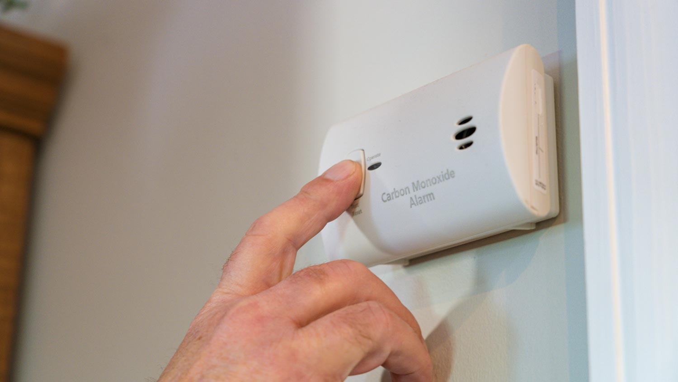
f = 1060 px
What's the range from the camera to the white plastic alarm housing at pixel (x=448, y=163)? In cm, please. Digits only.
53.3
